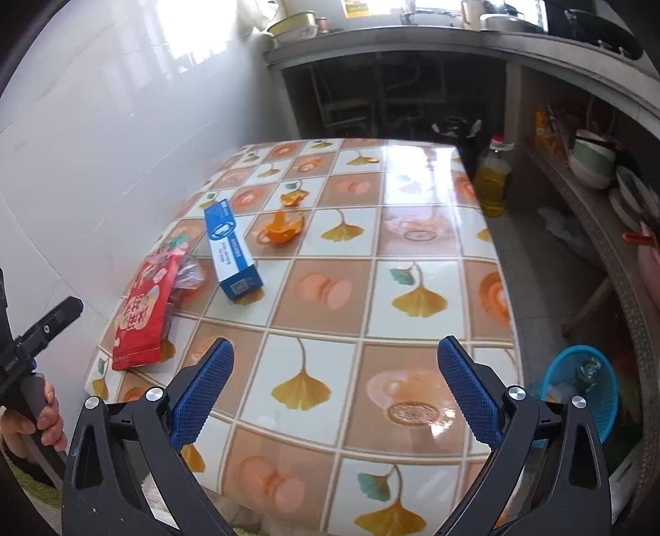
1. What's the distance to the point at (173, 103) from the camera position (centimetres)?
42.6 centimetres.
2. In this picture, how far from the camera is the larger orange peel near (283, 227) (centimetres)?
32.1 centimetres.
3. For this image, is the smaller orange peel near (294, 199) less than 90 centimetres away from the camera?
Yes.
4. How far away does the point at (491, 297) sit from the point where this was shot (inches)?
8.6 inches.
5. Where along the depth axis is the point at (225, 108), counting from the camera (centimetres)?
62.4 centimetres.
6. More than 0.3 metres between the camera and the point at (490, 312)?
No.
